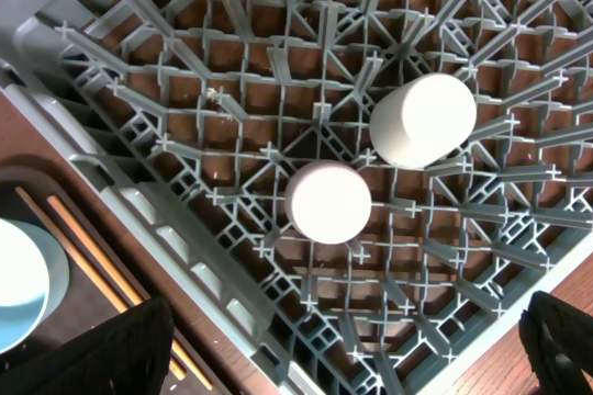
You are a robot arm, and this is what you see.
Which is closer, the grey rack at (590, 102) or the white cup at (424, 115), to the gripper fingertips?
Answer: the white cup
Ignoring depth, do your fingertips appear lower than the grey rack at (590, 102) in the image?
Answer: yes
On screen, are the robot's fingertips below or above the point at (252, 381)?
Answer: above
